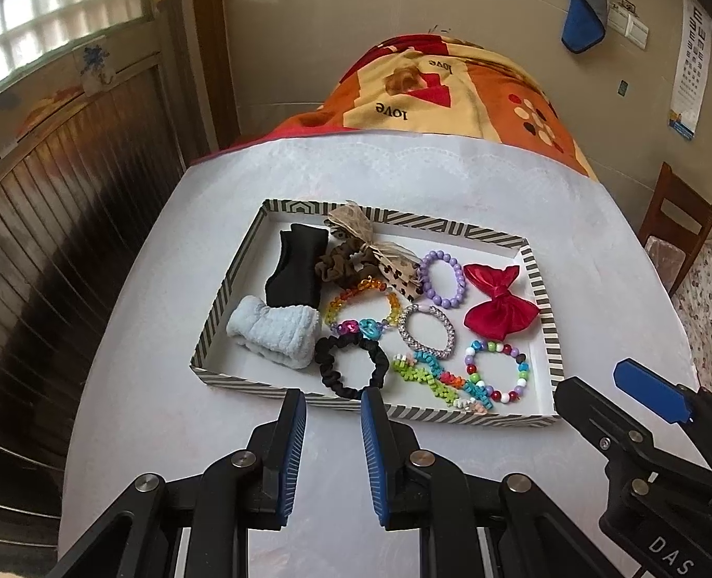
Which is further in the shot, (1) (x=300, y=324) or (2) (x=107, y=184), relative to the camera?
(2) (x=107, y=184)

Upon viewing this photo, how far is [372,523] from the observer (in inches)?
7.74

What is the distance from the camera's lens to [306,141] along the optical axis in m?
0.436

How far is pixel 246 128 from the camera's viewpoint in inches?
29.75

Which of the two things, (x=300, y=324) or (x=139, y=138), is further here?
(x=139, y=138)

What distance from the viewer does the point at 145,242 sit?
358 mm

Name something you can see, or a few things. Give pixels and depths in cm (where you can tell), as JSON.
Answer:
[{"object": "pale blue fluffy headband", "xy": [275, 334], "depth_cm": 25.0}, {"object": "red satin bow", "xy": [498, 297], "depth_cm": 32.0}, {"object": "black headband", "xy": [295, 269], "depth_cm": 30.7}, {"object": "purple bead bracelet", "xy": [442, 279]}, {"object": "rainbow crystal bracelet", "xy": [363, 305]}, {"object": "tan spotted ribbon bow", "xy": [371, 243], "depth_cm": 33.9}]

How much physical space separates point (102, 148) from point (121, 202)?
0.106 meters

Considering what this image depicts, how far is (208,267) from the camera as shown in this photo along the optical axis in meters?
0.343

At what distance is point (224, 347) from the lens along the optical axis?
0.276 metres

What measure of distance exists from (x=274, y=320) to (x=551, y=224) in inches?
17.04

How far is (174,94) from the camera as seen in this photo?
0.490 metres

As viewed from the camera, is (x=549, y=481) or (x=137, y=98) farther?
(x=137, y=98)

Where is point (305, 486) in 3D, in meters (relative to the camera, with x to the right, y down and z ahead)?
(-0.037, 0.153, 0.212)

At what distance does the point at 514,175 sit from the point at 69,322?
0.693 metres

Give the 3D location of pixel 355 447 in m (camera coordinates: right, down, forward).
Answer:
(0.001, 0.128, 0.235)

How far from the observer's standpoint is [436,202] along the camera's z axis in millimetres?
415

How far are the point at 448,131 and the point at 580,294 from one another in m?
0.314
